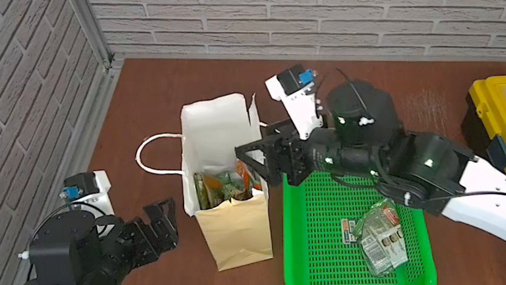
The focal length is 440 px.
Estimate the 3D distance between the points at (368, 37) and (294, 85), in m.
0.71
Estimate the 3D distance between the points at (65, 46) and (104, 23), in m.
0.14
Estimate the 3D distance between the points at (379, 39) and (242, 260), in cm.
69.6
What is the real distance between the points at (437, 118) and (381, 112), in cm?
69.8
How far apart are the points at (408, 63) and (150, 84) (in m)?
0.71
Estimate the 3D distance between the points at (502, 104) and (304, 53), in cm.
55.4
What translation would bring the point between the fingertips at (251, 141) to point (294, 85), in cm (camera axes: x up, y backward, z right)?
7.9, 9.1, 6.3
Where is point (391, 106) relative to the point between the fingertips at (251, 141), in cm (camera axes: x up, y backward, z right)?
5.4, 15.9, 16.8
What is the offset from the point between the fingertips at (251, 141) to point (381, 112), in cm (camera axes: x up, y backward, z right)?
4.7, 17.5, 15.4
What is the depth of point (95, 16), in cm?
115.8
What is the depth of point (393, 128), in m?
0.49
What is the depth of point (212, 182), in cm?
86.7
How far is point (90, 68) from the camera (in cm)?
120.7
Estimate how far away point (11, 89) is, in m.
0.86
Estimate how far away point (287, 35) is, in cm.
121.1
